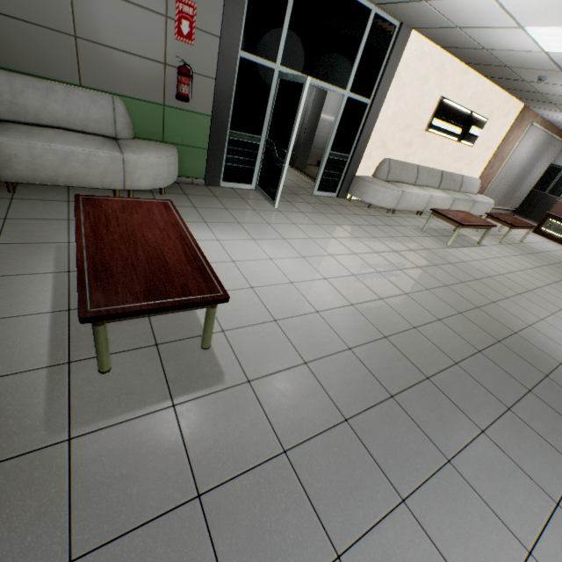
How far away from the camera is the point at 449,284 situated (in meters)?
4.23

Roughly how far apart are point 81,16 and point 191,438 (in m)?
4.65

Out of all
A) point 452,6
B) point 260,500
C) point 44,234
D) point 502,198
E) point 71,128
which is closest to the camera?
point 260,500

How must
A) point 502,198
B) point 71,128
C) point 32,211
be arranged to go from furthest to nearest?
point 502,198 > point 71,128 > point 32,211

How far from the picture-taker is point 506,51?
4918mm

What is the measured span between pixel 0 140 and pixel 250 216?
289 centimetres

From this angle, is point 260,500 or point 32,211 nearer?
point 260,500

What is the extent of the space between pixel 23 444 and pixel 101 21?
4458mm

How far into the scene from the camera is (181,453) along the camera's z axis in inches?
58.4

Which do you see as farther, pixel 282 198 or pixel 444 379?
pixel 282 198

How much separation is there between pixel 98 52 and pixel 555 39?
20.3 feet

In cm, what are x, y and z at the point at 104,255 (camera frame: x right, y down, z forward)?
(-114, -16, 183)

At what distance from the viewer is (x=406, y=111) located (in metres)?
6.36

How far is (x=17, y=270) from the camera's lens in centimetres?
224

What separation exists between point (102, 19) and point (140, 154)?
5.03 ft

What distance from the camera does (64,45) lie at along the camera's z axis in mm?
3314

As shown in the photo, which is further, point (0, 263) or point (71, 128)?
point (71, 128)

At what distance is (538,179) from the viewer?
38.5ft

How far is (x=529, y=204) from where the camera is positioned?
12062 mm

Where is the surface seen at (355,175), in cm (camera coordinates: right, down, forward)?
(177, -252, 670)

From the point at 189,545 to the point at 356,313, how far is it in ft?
7.48

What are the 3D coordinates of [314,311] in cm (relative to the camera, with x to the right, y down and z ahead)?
(34, 30, 282)

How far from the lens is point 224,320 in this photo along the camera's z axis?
2.38 metres
